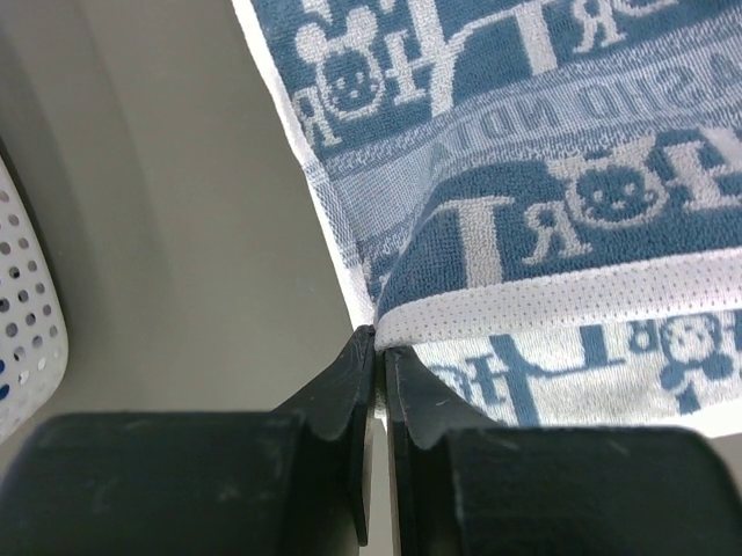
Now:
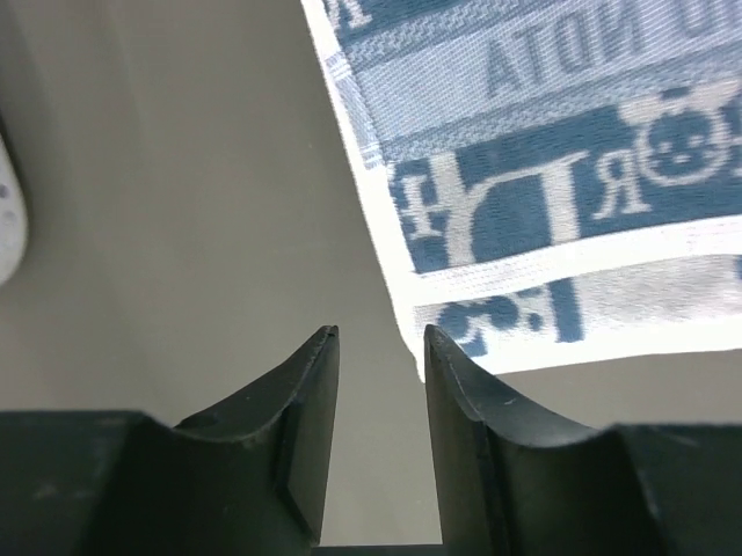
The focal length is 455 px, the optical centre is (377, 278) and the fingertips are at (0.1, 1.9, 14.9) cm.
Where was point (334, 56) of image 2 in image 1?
[313, 165]
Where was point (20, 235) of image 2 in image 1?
[63, 347]
